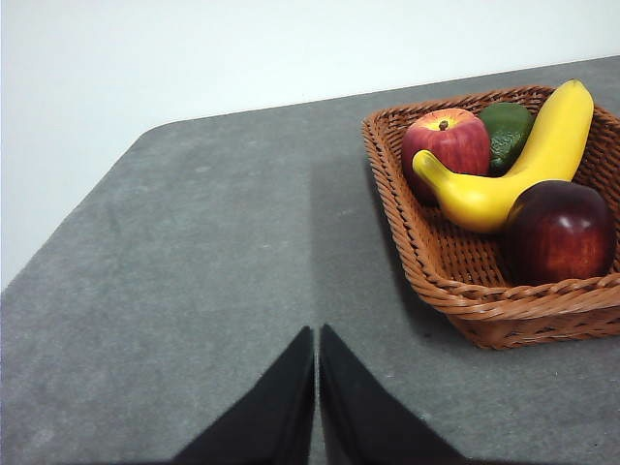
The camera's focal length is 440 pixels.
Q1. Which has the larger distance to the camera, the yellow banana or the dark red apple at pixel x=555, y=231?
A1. The yellow banana is more distant.

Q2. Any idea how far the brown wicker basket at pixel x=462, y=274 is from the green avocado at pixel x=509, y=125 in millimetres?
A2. 150 mm

